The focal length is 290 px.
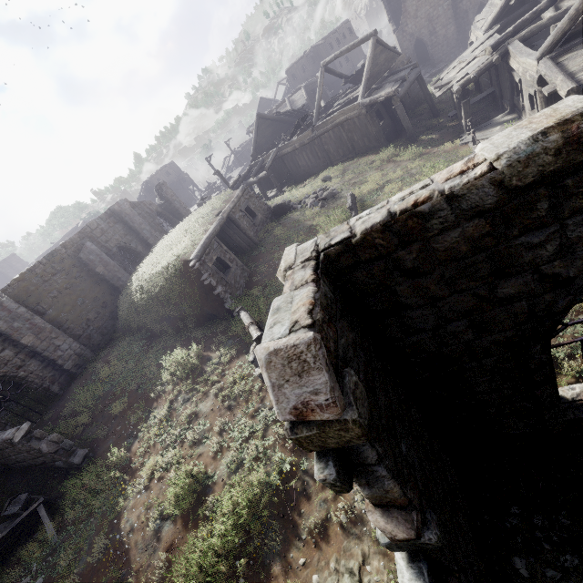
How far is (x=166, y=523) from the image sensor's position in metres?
7.00

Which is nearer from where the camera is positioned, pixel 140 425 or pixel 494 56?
pixel 140 425

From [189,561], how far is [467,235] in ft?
25.1

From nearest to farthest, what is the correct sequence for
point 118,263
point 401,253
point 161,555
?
point 401,253 < point 161,555 < point 118,263

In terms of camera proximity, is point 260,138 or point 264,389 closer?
point 264,389

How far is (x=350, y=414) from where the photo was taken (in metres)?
2.05

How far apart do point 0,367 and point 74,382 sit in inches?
104

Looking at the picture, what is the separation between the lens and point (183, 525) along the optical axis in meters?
6.82

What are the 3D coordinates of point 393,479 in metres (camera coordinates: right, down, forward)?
(0.86, 1.59, 2.46)

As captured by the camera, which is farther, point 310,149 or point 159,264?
point 310,149

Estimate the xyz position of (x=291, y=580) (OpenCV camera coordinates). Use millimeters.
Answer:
(8, 5360, 5402)

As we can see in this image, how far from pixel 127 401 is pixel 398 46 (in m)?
48.0

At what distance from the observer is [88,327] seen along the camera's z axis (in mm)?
15469

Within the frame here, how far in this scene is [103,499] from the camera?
8242 millimetres

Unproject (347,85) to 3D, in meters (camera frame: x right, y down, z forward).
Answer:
(9.63, -35.48, 50.12)

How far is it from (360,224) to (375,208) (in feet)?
0.84

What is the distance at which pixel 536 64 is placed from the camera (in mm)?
11188

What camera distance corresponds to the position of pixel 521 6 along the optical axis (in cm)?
1758

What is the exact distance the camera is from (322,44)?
43.8m

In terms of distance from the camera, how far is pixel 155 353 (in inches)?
509

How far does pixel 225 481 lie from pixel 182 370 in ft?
15.6

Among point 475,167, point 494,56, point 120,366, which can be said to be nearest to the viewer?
point 475,167

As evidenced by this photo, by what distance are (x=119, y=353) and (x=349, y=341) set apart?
1407cm
